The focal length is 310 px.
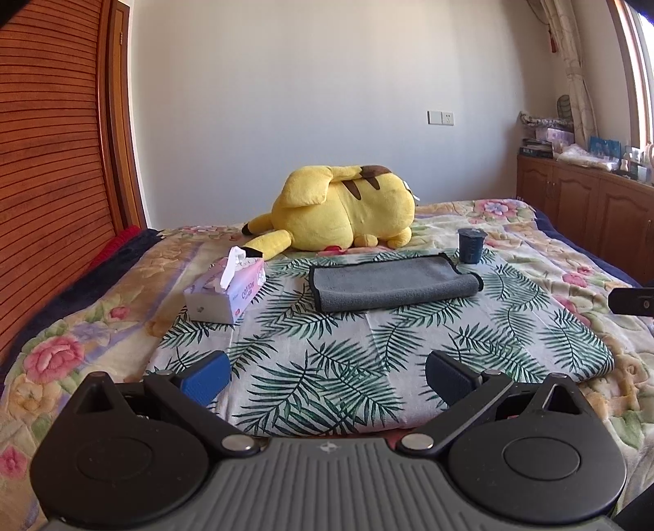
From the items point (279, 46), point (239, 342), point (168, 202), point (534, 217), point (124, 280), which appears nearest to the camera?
point (239, 342)

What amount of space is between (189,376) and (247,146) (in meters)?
1.726

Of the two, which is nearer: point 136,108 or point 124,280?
point 124,280

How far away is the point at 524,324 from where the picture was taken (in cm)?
39.0

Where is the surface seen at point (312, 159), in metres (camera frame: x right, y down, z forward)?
(-0.100, -0.700, 1.619)

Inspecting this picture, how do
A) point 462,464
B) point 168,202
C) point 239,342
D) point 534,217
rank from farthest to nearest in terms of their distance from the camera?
point 168,202
point 534,217
point 239,342
point 462,464

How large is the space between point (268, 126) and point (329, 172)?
1.043m

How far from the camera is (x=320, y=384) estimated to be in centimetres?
32.7

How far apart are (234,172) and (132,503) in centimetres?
180.7

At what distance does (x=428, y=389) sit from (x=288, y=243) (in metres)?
0.520

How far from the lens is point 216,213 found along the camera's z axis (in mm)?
1728

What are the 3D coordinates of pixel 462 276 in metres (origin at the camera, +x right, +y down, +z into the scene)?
(0.228, -0.012, 0.493)

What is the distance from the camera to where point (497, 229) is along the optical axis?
0.853m

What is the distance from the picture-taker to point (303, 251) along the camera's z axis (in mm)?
757

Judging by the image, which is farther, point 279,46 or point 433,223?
point 279,46

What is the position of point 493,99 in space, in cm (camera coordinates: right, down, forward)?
(101.6, -114.5, 144.5)

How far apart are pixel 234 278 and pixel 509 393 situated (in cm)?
44.7

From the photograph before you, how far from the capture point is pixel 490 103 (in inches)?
57.39

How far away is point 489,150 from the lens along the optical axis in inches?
62.80

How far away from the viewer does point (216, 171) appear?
161.3 cm

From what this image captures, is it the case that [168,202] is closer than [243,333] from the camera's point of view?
No

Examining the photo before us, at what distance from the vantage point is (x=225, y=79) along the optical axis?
4.502 feet

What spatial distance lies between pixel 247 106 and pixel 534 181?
1751 mm
